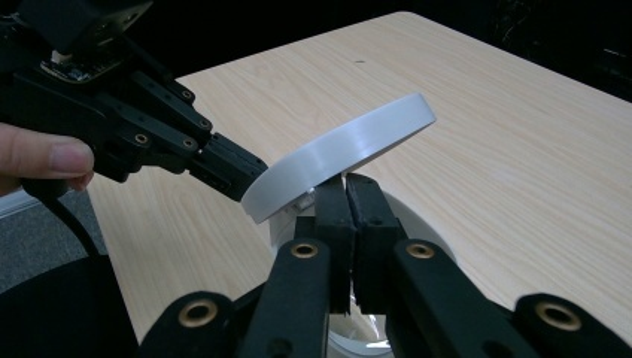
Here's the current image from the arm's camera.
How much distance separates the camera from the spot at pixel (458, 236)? 271 mm or so.
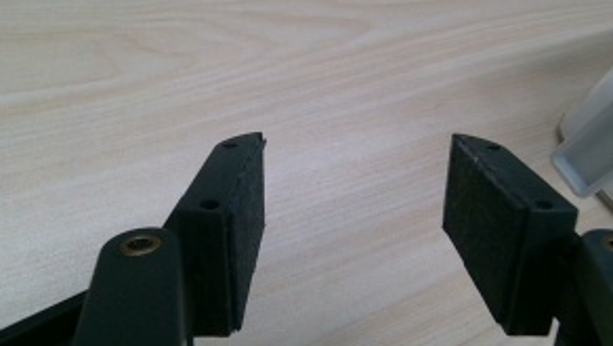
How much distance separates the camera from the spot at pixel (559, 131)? 225 mm or so.
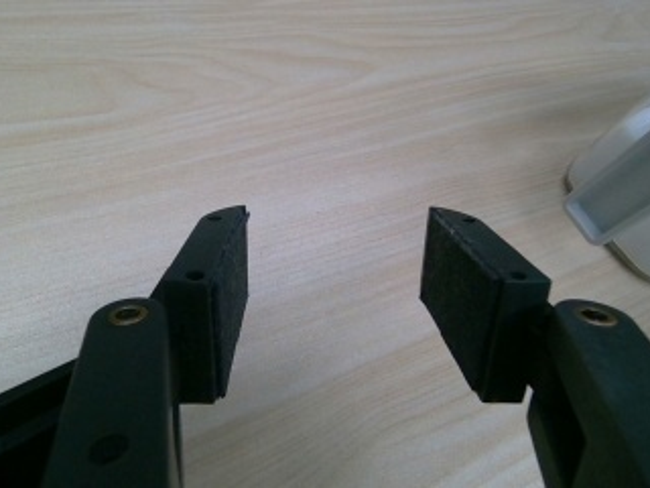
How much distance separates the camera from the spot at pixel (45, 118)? 153 mm or so.
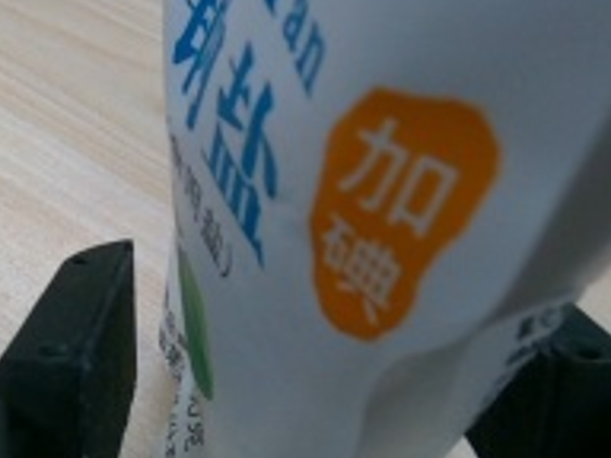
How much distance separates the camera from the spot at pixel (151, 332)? 162 mm or so.
